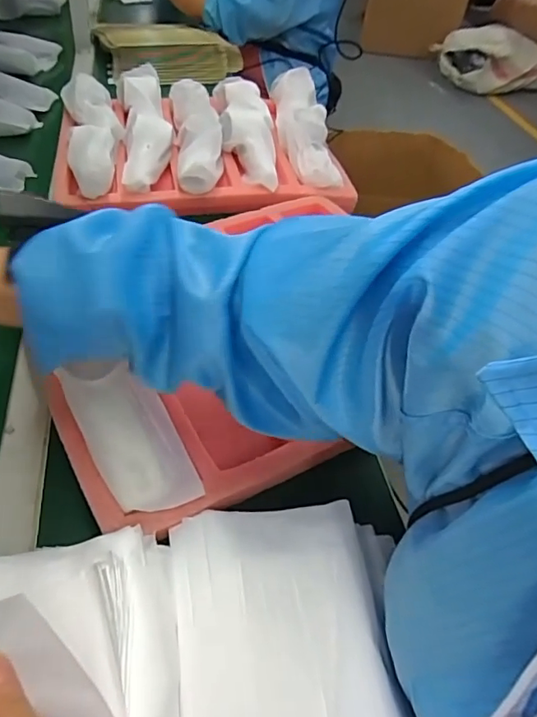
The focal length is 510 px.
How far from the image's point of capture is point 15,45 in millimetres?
899

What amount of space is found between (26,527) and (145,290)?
0.705 feet

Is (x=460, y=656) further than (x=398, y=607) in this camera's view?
No

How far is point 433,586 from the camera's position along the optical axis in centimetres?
27.7

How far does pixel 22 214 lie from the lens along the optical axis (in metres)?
0.34

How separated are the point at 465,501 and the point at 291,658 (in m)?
0.14

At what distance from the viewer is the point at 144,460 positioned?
403mm

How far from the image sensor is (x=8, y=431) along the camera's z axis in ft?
1.45

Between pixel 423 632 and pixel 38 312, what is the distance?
0.29 m

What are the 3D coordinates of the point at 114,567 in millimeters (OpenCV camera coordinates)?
(-105, 138, 338)

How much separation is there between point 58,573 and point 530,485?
11.11 inches

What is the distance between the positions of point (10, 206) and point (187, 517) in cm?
26.6

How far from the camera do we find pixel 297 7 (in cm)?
114.4

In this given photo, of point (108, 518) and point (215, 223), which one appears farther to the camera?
point (215, 223)

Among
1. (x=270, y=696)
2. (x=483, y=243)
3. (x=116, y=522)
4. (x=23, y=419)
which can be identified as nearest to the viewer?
(x=483, y=243)

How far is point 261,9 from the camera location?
111.6 cm

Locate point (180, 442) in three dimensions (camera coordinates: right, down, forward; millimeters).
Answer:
(-75, 68, 419)

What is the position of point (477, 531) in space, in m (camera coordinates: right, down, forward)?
(0.089, 0.076, 0.248)

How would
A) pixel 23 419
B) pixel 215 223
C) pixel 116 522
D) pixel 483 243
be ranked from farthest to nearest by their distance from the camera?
1. pixel 215 223
2. pixel 23 419
3. pixel 116 522
4. pixel 483 243

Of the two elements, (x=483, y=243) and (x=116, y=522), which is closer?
(x=483, y=243)

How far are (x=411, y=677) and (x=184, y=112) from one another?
80.2cm

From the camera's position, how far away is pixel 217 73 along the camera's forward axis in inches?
42.87

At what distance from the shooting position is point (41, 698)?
267 mm
